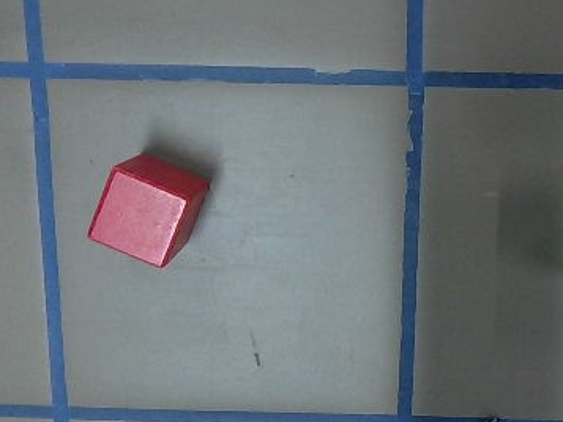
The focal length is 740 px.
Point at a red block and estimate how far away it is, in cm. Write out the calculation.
Position in the image: (152, 199)
Edges: (130, 254), (166, 165)
Size in pixels = √((166 - 130)² + (254 - 165)²) = 96 px
Actual size ≈ 6.1 cm
Depth = focal length · actual size / size in pixels = 740 · 6.1 / 96 = 47.0 cm
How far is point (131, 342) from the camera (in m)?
0.518
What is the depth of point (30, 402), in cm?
53.0
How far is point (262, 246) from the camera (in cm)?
50.1
